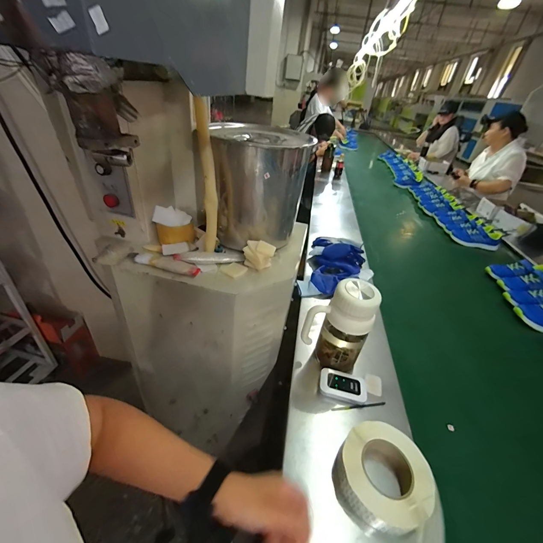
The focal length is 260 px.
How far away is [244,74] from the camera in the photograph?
380 mm

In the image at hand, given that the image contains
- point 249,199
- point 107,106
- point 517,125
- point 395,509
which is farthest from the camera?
point 517,125

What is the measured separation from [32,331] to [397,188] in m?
2.257

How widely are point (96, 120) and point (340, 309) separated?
0.454 m

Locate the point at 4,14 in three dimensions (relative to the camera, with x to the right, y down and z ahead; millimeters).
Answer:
(-129, -124, 128)

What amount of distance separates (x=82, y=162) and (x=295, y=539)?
701 mm

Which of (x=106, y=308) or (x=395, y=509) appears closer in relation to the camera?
(x=395, y=509)

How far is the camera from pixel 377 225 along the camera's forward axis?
1.406 metres

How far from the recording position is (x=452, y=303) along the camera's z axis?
0.857 metres

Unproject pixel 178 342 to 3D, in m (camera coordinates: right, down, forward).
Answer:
(-0.229, 0.173, 0.647)

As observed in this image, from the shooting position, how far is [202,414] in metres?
0.798

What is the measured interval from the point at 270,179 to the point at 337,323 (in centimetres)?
34.0

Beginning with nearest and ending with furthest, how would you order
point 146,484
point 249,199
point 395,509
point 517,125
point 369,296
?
1. point 146,484
2. point 395,509
3. point 369,296
4. point 249,199
5. point 517,125

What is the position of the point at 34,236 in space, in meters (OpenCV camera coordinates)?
(-0.937, -0.139, 1.043)

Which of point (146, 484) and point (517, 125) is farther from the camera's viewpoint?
point (517, 125)

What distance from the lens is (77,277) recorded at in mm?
1172

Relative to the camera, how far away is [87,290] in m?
1.205

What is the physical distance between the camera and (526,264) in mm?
1037

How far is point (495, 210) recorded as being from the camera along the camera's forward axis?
5.019 feet

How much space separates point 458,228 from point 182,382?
1459 millimetres

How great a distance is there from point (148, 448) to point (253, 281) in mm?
323

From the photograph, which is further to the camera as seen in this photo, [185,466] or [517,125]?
[517,125]

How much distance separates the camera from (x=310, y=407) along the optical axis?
0.657 meters
